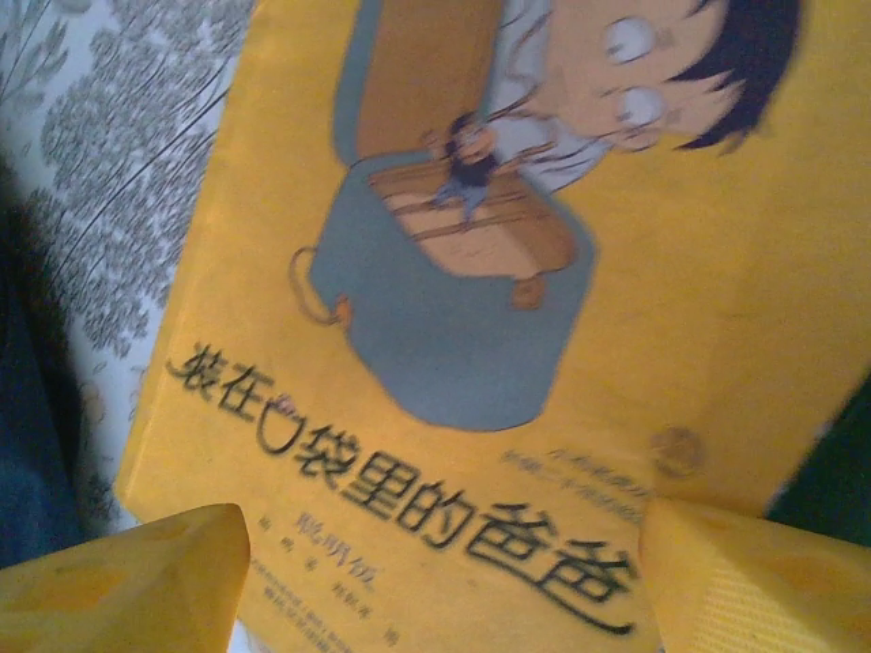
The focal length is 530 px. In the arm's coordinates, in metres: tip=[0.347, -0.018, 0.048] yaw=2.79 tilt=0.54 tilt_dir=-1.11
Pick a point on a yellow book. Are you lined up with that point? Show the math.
Yellow book: at (524, 272)
Where the gripper would land: (481, 490)
Offset right in the image ≈ 0.009 m
Offset up in the image ≈ 0.045 m
Image right, in the arm's axes = (cos(yaw), sin(yaw)) = (cos(2.79), sin(2.79)) = (-0.939, 0.344)
Image up, in the arm's axes = (-sin(yaw), cos(yaw)) = (-0.344, -0.939)
Move = offset right * image right + offset up * image up = 0.009 * (-0.939, 0.344) + 0.045 * (-0.344, -0.939) = (-0.024, -0.039) m
New position = tip + move = (0.347, -0.018) + (-0.024, -0.039) = (0.323, -0.057) m
Length of the move = sqrt((-0.024)^2 + (-0.039)^2) = 0.046 m
Lined up (within 0.02 m)? 0.046 >= 0.02, so no
